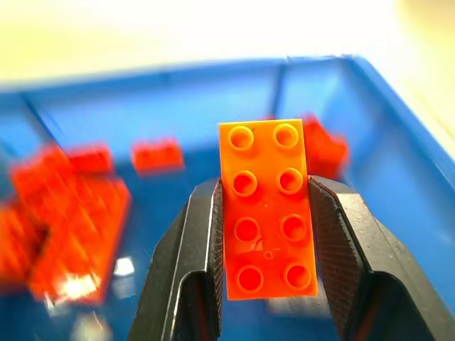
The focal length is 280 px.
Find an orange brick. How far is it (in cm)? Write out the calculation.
Pixel: (269, 249)
Opposite edges: (261, 121), (272, 296)
Apparent size = sqrt((272 - 261)^2 + (296 - 121)^2) = 175 px
Physical size: about 6.0 cm
Depth = focal length * physical size / apparent size = 280 * 6.0 / 175 = 9.6 cm
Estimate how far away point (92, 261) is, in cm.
13.8
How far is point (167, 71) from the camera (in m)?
0.149
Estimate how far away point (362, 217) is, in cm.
6.7
